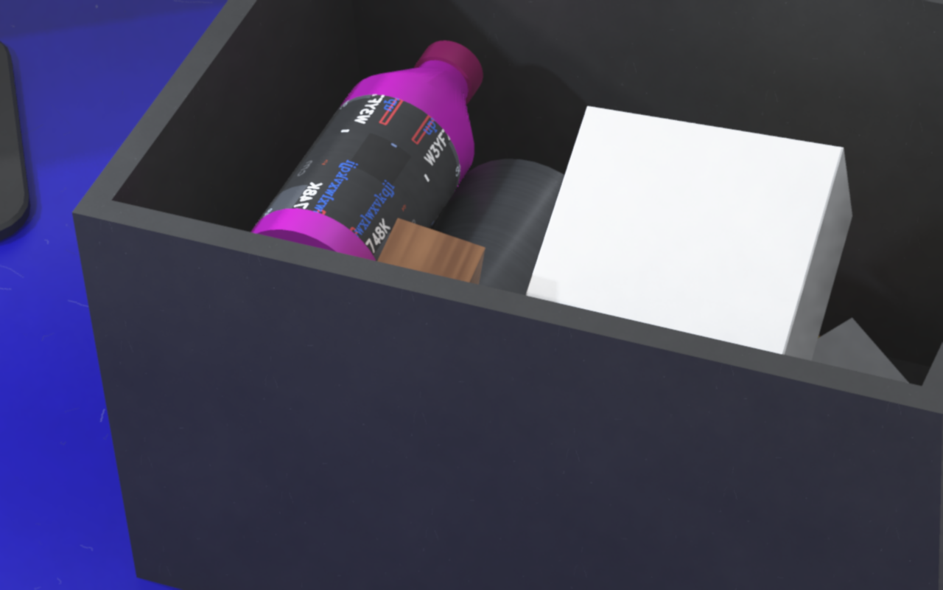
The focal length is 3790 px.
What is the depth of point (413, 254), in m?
1.60
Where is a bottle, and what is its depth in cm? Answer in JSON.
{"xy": [382, 158], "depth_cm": 166.1}
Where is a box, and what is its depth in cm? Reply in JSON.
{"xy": [698, 230], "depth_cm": 162.1}
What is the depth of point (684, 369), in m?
1.51
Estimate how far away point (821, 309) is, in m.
1.65
